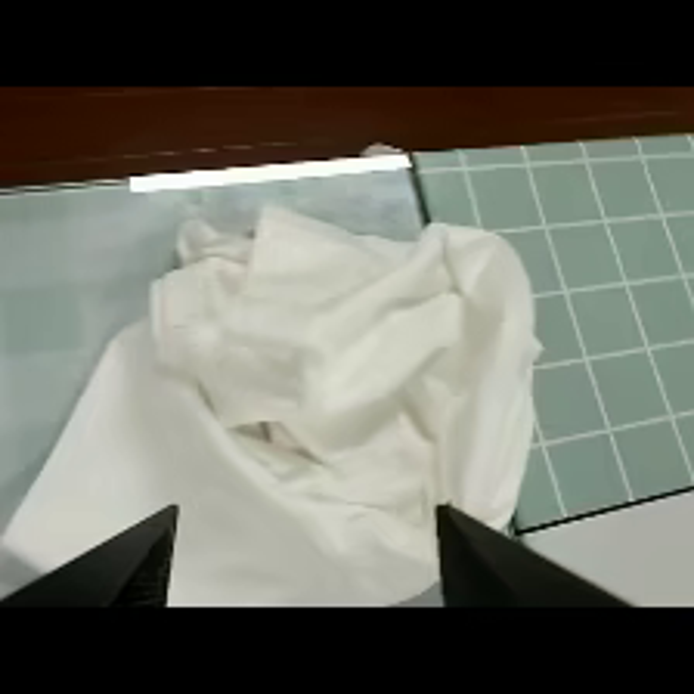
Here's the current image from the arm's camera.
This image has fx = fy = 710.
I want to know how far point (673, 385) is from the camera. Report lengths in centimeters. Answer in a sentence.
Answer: Point (673, 385) sits 50.1cm from the camera.
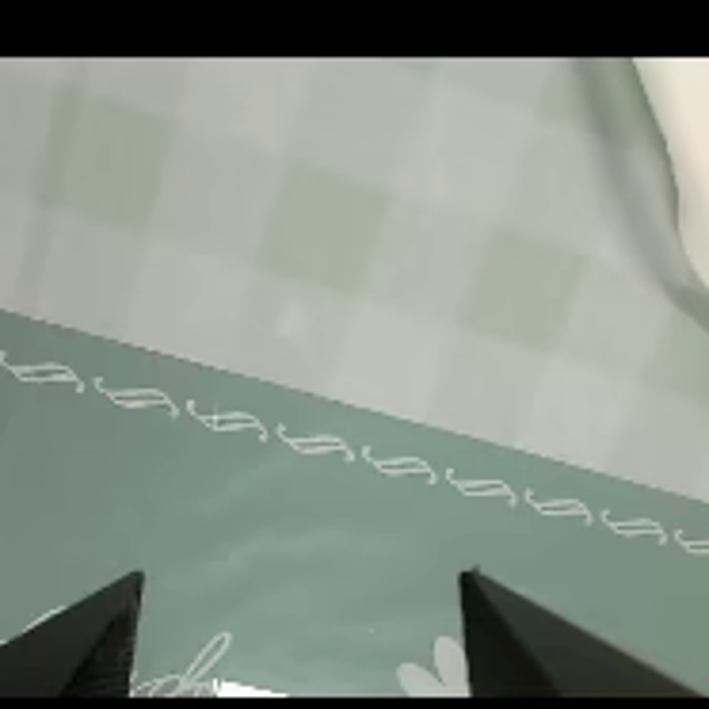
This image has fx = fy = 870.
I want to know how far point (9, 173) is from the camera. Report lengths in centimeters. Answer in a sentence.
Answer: Point (9, 173) sits 29.7cm from the camera.
